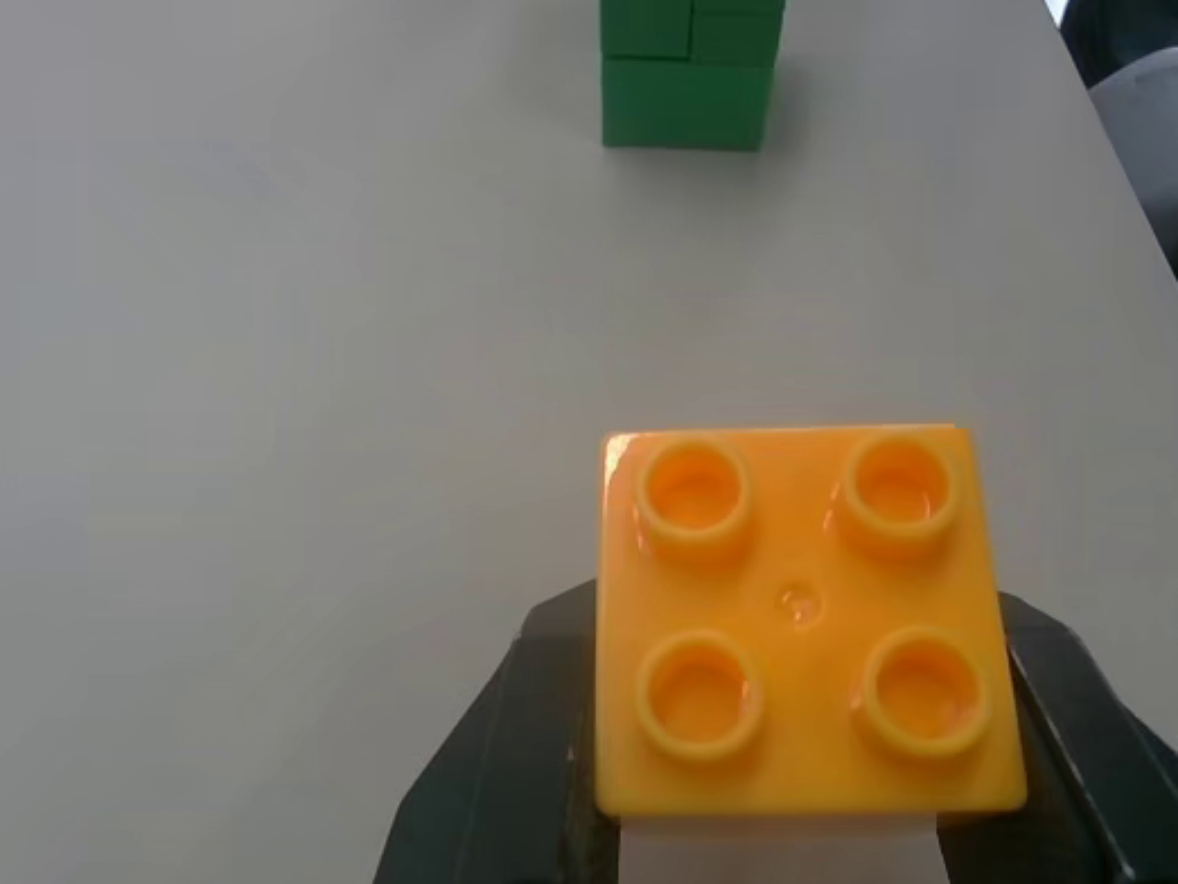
Can I get the width of the orange-yellow cube @ column 804, row 648? In metres, please.
Answer:
I'd put it at 0.033 metres.
How much is the width of the green cube @ column 689, row 107? In metres, please.
Answer:
Around 0.016 metres across.
